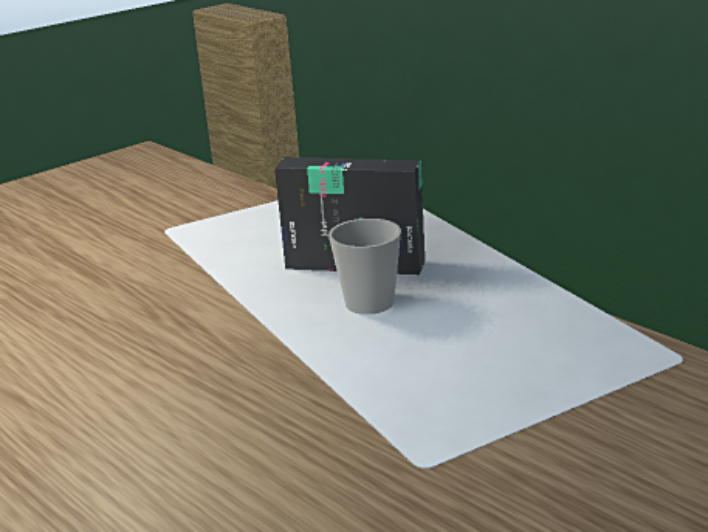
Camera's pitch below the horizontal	25°
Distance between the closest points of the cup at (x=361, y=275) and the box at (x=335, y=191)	0.03 meters
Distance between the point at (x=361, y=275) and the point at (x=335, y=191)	0.13 meters
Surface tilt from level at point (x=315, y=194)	90°
